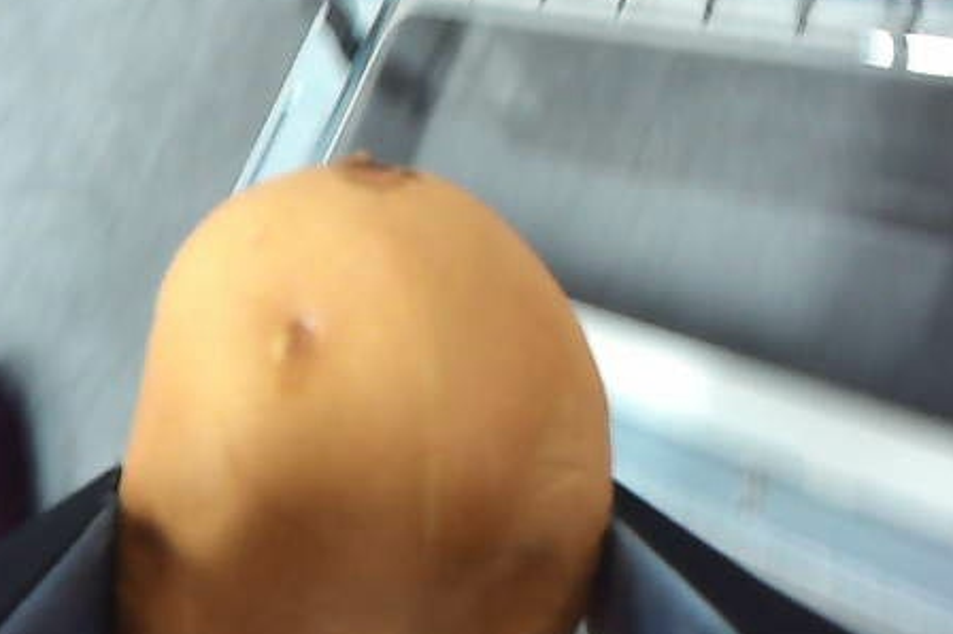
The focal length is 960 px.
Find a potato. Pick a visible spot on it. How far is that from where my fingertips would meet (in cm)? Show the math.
Where the fingertips would meet: pixel (365, 490), depth ~ 13.4 cm
Potato: pixel (364, 488), depth ~ 9.1 cm
Forward = object depth - fingertip depth = 9.1 - 13.4 = -4.3 cm
Right of the fingertips ~ 0.0 cm
Down from the fingertips ~ -0.8 cm
Straight-line distance = sqrt(forward**2 + right**2 + down**2) = sqrt((-4.3)**2 + 0.0**2 + (-0.8)**2) = 4.4 cm
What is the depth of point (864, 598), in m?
0.263
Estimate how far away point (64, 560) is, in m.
0.101
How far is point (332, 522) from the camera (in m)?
0.092
